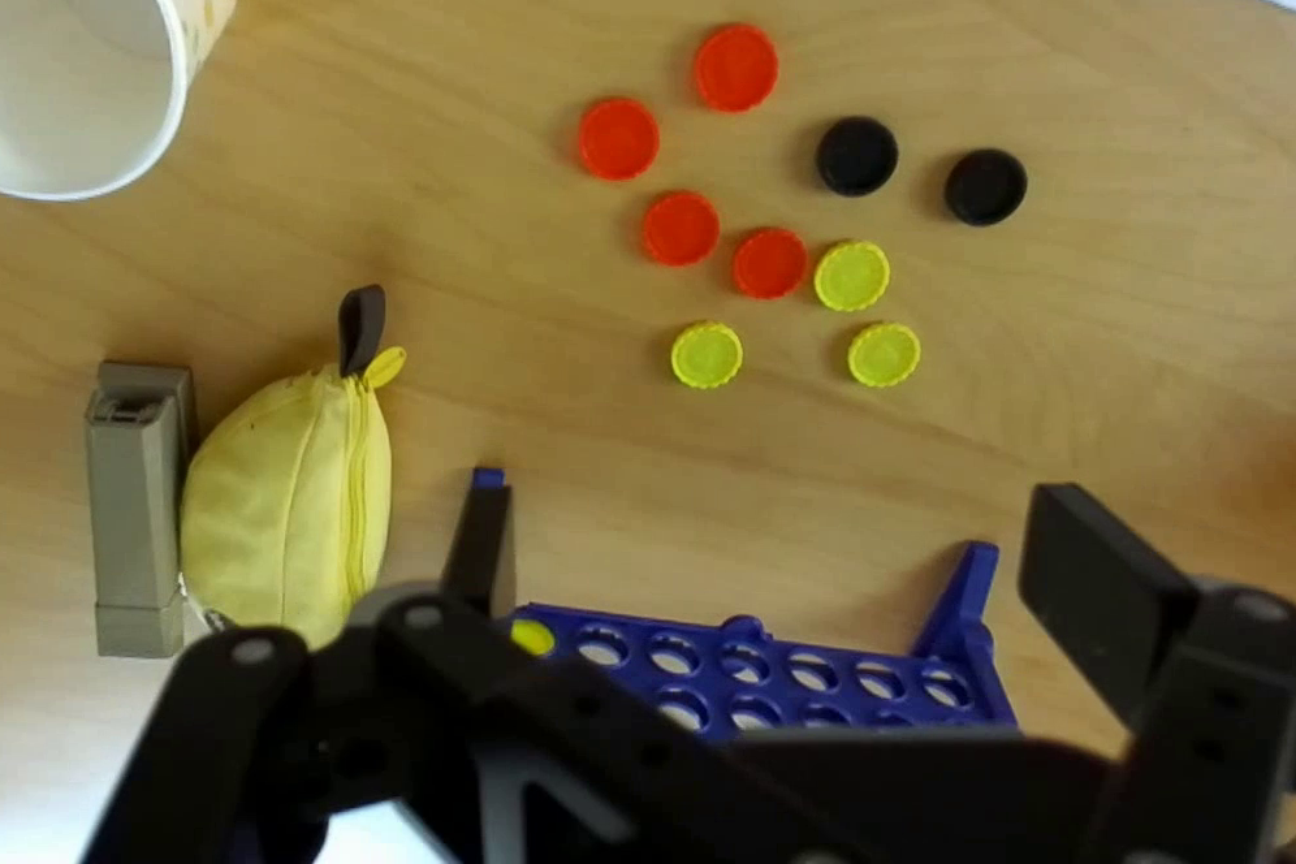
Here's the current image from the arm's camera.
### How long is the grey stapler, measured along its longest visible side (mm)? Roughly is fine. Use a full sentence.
The maximum extent of the grey stapler is roughly 135 mm.

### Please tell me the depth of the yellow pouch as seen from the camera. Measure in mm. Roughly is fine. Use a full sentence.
Relative to the camera, the yellow pouch sits at a depth of 416 mm.

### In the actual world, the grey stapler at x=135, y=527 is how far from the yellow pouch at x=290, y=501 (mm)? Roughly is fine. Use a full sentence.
The straight-line distance between the grey stapler and the yellow pouch is 70 mm.

